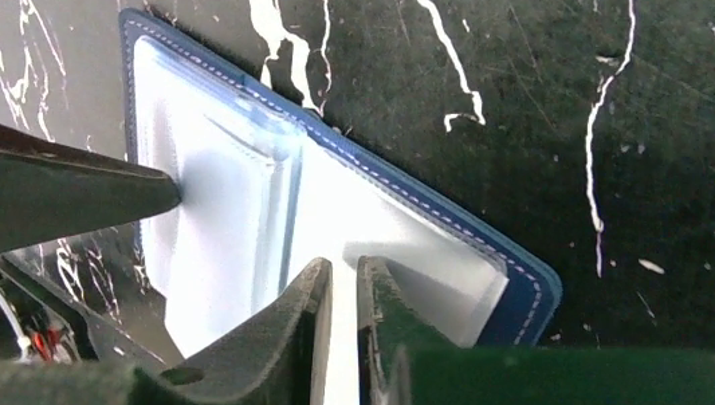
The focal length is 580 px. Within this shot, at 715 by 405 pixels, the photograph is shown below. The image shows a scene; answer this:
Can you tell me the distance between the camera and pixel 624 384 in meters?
0.03

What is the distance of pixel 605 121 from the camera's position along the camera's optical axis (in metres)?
0.10

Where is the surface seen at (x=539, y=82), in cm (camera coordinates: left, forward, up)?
(-3.5, 10.9, 2.3)

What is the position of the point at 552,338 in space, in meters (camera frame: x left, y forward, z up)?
(-0.044, 0.130, -0.031)

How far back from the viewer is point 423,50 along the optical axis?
0.12 meters

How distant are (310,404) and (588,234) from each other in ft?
0.21

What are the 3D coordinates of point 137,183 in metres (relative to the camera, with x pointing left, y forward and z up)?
(0.065, 0.174, 0.006)

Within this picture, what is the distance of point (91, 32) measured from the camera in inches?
8.42

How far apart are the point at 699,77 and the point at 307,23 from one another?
0.287 ft

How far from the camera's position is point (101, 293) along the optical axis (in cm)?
31.5

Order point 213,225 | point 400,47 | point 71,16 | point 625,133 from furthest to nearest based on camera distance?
point 71,16, point 213,225, point 400,47, point 625,133

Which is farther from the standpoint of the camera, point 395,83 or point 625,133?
point 395,83

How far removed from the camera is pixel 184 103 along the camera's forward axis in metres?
0.18

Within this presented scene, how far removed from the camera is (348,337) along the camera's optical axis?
171 mm

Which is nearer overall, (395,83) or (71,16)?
(395,83)

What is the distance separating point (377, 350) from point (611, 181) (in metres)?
0.06

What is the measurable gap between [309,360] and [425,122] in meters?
0.06

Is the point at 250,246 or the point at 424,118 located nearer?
the point at 424,118

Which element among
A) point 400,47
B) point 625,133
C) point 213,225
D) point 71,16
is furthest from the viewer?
point 71,16

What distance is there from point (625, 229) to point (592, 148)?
17 millimetres

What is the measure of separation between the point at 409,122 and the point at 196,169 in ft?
0.26

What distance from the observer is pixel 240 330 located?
0.10 metres

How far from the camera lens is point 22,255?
395 millimetres
